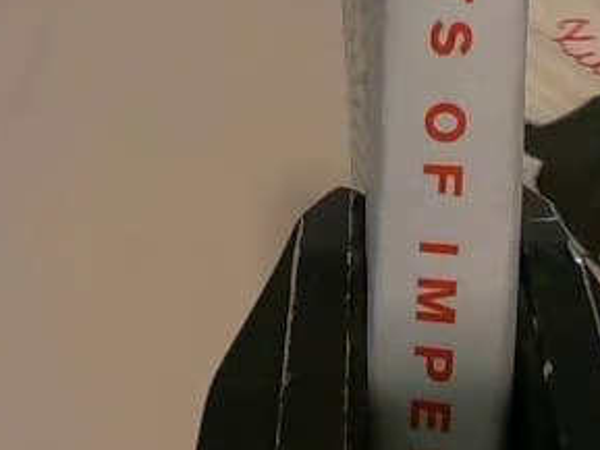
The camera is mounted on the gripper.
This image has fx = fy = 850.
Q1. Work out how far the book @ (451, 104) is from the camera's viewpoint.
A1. 68 millimetres or so.

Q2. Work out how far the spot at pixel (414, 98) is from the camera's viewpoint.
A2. 69 millimetres or so.

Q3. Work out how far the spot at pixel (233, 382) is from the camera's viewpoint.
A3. 69 millimetres or so.

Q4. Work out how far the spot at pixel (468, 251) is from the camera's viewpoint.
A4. 69 millimetres or so.

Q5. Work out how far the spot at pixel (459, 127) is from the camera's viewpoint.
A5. 68 millimetres or so.

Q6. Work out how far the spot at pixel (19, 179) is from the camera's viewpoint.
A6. 584 millimetres or so.

